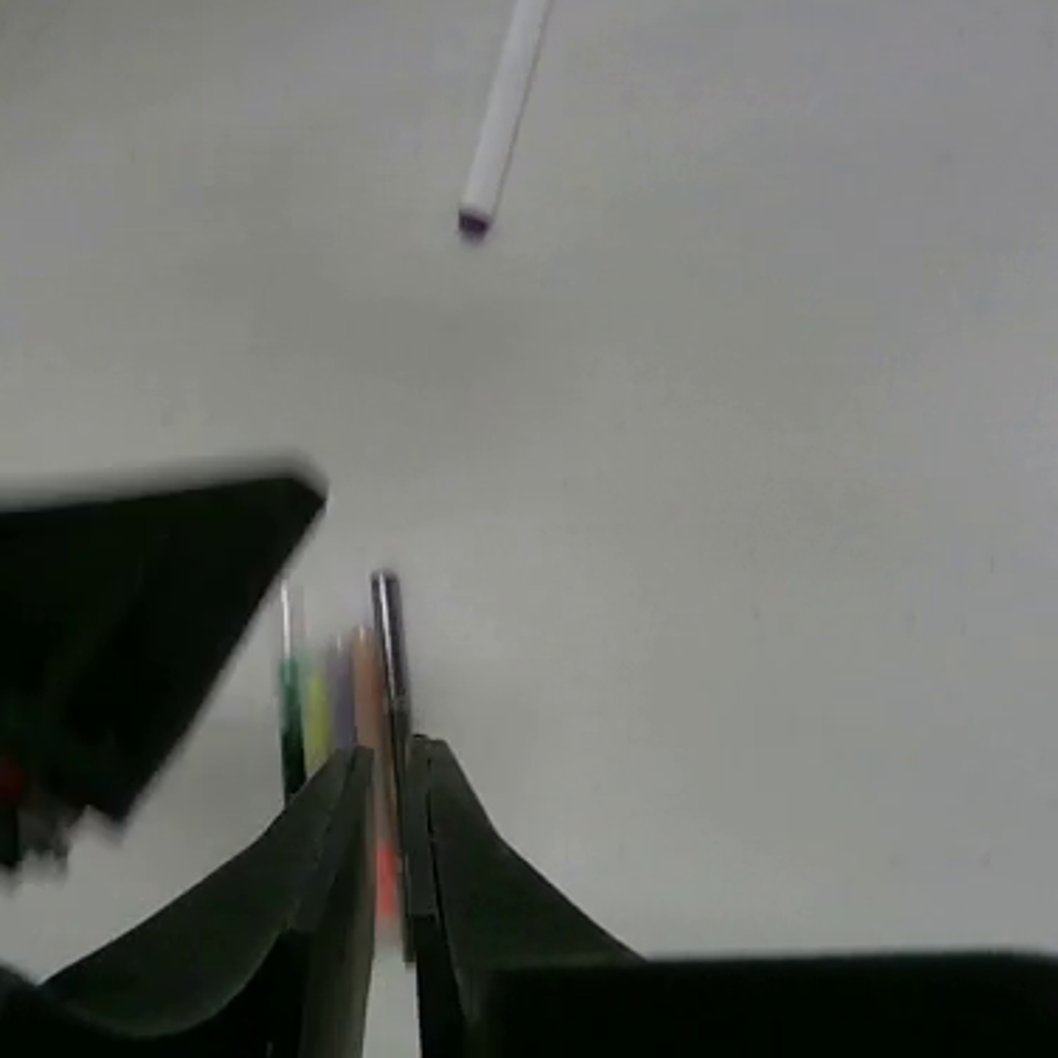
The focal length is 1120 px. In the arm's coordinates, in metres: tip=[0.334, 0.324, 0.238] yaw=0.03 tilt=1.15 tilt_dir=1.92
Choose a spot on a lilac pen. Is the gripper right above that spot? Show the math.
Lilac pen: pixel (505, 105)
Going straight down, the gripper lands at: (842, 786)
Gap right in the picture ≈ -0.097 m
Gap up in the picture ≈ 0.248 m
Picture right, in the arm's axes = (cos(yaw), sin(yaw)) = (cos(0.03), sin(0.03)) = (1.000, 0.030)
Picture up, in the arm's axes = (-sin(yaw), cos(yaw)) = (-0.030, 1.000)
Move = gap right × picture right + gap up × picture up = -0.097 × (1.000, 0.030) + 0.248 × (-0.030, 1.000) = (-0.104, 0.245) m
Target = tip + move = (0.334, 0.324) + (-0.104, 0.245) = (0.230, 0.569) m
Length of the move = √((-0.104)² + 0.245²) = 0.266 m
Lined up (within 0.02 m)? 0.266 ≥ 0.02, so no
